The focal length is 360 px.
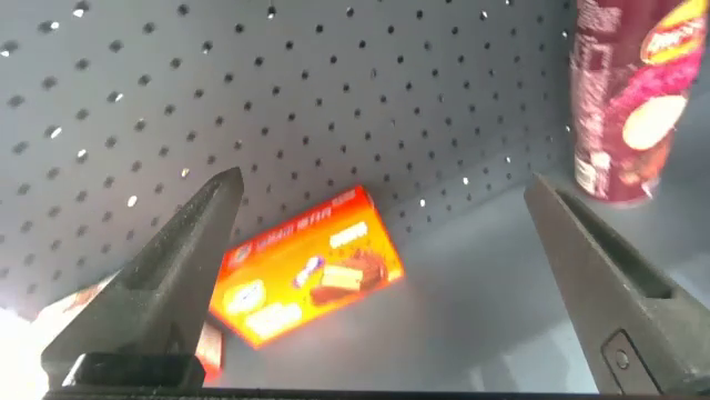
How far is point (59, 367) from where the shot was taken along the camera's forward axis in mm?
61

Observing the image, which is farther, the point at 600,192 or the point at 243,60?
the point at 600,192

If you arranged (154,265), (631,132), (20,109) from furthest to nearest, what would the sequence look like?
(631,132) > (20,109) > (154,265)

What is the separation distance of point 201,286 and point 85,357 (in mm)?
32

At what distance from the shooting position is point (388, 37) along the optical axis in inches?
9.68

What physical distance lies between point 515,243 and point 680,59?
0.181 metres

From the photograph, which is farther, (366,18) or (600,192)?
(600,192)

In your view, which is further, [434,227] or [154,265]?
[434,227]

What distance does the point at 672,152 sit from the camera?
0.370 m

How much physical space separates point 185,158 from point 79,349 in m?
0.205

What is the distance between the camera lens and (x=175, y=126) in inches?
9.24

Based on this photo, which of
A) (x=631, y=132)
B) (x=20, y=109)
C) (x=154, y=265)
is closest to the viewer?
(x=154, y=265)

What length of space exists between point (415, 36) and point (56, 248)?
0.292 metres

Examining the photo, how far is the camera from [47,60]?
0.650 feet

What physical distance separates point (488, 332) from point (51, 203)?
32.8 centimetres

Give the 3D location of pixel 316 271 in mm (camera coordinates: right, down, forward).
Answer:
(-31, 54, 307)

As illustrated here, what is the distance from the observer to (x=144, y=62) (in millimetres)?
211

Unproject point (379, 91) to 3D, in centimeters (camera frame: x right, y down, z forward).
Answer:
(1.9, -8.4, 26.7)

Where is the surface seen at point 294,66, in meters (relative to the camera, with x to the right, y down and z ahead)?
(-0.038, -0.091, 0.237)

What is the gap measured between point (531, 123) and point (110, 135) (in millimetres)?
333

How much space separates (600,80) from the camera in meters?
0.262

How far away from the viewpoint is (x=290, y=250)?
28.4 centimetres

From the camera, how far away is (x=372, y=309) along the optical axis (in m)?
0.341
